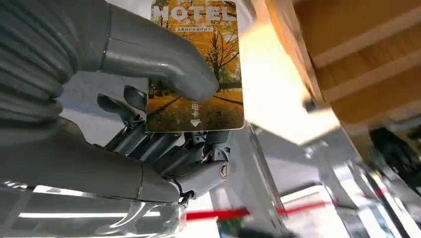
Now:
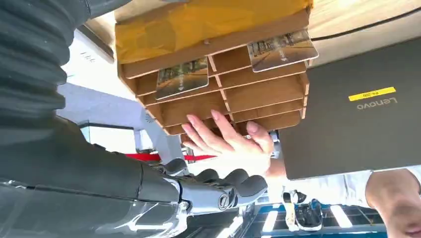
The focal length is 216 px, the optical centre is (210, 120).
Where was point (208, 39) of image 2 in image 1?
out of view
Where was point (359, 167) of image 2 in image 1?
out of view
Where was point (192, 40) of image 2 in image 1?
out of view
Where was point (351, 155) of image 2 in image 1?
out of view
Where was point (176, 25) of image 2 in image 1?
out of view
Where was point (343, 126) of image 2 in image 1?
out of view
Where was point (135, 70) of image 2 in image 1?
out of view
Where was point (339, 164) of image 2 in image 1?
out of view
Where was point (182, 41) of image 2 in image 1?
out of view
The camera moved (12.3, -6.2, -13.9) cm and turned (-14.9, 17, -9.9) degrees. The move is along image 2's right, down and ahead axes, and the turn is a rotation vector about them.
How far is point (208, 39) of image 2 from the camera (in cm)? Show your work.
Match in image 1: out of view, so can't triangulate
Depth by eye ≈ 21.4 cm
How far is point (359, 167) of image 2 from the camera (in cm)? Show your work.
Match in image 1: out of view, so can't triangulate
Depth by eye ≈ 35.1 cm
